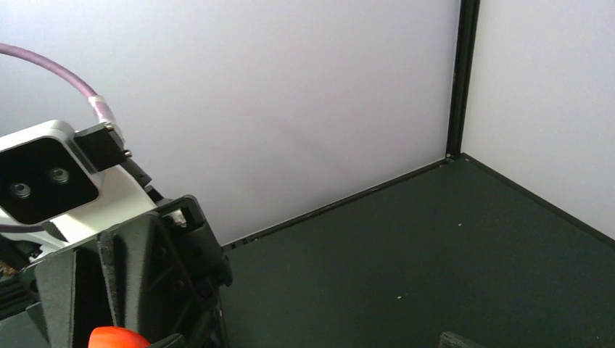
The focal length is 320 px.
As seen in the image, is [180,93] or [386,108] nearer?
[180,93]

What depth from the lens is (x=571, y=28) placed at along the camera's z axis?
1.701 feet

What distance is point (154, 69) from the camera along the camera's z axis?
550mm

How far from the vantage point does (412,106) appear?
78.2cm

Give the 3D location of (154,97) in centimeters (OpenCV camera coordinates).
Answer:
(-27.3, -14.2, 57.2)

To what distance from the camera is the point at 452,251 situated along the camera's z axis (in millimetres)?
615

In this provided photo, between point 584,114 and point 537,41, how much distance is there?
15.7cm

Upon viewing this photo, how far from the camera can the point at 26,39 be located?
0.472 meters

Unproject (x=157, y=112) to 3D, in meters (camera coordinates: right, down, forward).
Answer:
(-0.274, -0.117, 0.586)

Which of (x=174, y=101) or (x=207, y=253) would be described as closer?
(x=207, y=253)

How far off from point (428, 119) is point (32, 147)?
827 mm

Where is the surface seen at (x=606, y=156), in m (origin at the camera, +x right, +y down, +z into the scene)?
(0.522, -0.031, 0.536)

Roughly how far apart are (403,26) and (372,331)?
1.989 ft

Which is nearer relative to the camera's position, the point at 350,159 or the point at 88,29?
the point at 88,29

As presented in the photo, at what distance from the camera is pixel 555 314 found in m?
0.489

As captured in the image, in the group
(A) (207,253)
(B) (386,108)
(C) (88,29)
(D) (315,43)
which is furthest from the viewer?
(B) (386,108)

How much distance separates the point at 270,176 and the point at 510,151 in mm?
558

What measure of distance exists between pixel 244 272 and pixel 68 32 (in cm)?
52.4

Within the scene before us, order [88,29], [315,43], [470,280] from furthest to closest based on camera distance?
[315,43]
[470,280]
[88,29]

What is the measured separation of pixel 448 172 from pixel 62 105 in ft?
2.760

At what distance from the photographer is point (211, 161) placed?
26.45 inches

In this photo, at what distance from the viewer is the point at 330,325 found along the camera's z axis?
54.0cm

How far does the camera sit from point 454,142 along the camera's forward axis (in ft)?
2.844
